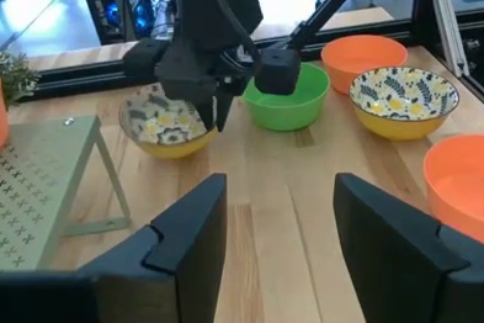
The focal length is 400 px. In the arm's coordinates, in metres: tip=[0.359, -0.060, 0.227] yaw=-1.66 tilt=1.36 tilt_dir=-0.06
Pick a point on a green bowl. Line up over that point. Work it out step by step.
Green bowl: at (283, 114)
Going straight down, the gripper lands: below the picture
Gap right in the picture ≈ 0.008 m
Gap up in the picture ≈ 0.338 m
Picture right, in the arm's axes = (cos(yaw), sin(yaw)) = (cos(-1.66), sin(-1.66)) = (-0.089, -0.996)
Picture up, in the arm's axes = (-sin(yaw), cos(yaw)) = (0.996, -0.089)
Move = gap right * picture right + gap up * picture up = 0.008 * (-0.089, -0.996) + 0.338 * (0.996, -0.089) = (0.336, -0.038) m
Target = tip + move = (0.359, -0.060) + (0.336, -0.038) = (0.695, -0.098) m
Distance to move = sqrt(0.336^2 + (-0.038)^2) = 0.338 m
Lined up already (within 0.02 m)? 0.338 >= 0.02, so no
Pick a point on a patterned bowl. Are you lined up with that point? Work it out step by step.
Patterned bowl: at (404, 98)
Going straight down, the gripper lands: below the picture
Gap right in the picture ≈ 0.162 m
Gap up in the picture ≈ 0.364 m
Picture right, in the arm's axes = (cos(yaw), sin(yaw)) = (cos(-1.66), sin(-1.66)) = (-0.089, -0.996)
Picture up, in the arm's axes = (-sin(yaw), cos(yaw)) = (0.996, -0.089)
Move = gap right * picture right + gap up * picture up = 0.162 * (-0.089, -0.996) + 0.364 * (0.996, -0.089) = (0.348, -0.194) m
Target = tip + move = (0.359, -0.060) + (0.348, -0.194) = (0.707, -0.254) m
Distance to move = sqrt(0.348^2 + (-0.194)^2) = 0.398 m
Lined up (within 0.02 m)? 0.398 >= 0.02, so no
